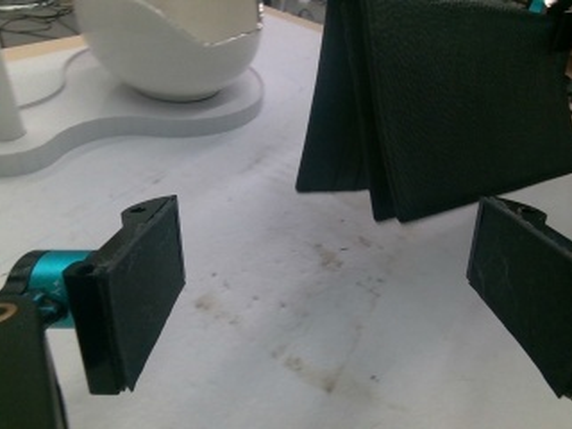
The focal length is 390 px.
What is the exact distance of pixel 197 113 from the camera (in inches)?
11.77

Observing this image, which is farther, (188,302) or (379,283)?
(379,283)

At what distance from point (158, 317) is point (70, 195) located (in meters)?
0.172

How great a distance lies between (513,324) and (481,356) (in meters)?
0.125

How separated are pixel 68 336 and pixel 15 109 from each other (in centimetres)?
15.0

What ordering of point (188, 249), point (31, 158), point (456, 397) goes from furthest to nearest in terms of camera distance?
1. point (31, 158)
2. point (188, 249)
3. point (456, 397)

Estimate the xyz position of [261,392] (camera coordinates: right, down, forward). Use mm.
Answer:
(-10, 74, 161)

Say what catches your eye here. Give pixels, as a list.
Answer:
- pouch (438,99)

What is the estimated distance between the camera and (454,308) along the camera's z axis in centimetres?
21.4

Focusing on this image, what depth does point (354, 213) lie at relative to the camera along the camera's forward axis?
262mm

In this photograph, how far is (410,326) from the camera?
200mm

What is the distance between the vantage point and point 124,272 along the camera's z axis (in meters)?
0.074

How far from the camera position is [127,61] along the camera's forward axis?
0.267 m

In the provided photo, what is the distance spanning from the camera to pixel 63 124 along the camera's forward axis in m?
0.256

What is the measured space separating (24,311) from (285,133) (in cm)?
28.1

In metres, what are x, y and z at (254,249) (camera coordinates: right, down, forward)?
(-0.018, 0.020, 0.221)

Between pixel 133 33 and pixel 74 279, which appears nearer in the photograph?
pixel 74 279

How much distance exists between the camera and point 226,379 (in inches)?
6.38
